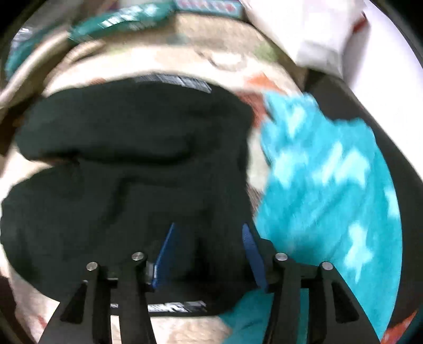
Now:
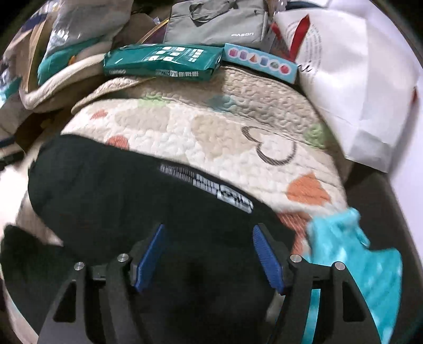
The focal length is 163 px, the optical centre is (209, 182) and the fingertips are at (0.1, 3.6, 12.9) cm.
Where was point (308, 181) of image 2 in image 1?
[261, 79]
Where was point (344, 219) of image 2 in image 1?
[301, 101]
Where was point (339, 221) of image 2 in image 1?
[296, 101]
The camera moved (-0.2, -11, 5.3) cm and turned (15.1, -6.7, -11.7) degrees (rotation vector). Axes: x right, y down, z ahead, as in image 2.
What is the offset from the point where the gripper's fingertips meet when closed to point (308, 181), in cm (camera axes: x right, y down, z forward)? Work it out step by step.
In image 1: (261, 79)
Lens distortion: too large to triangulate
Estimated depth ≈ 26.2 cm
Right of the camera ≈ 18.4 cm
Down from the camera ≈ 0.0 cm
From the fingertips = (right, down, depth) - fingertips = (18.4, 0.0, 26.2) - (0.1, 3.6, 12.9) = (18.3, -3.6, 13.3) cm
Is that point where the fingertips would close? no
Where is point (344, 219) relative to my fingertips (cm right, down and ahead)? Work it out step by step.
In image 1: (301, 101)
Lens distortion: too large to triangulate
Estimated depth ≈ 18.8 cm
Right of the camera ≈ 21.6 cm
Down from the camera ≈ 5.9 cm
From the fingertips = (right, down, depth) - fingertips = (21.6, 5.9, 18.8) - (0.1, 3.6, 12.9) = (21.5, 2.3, 5.9) cm
Is that point where the fingertips would close? no
